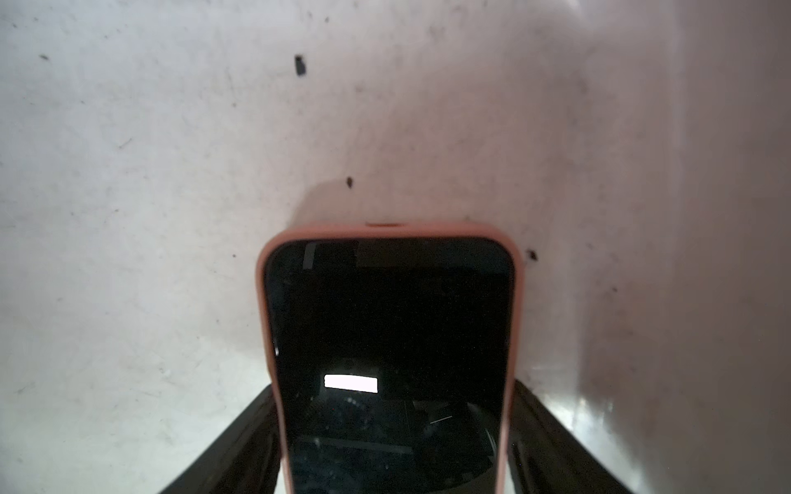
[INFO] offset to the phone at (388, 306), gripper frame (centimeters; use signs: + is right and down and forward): (0, -4, 0)
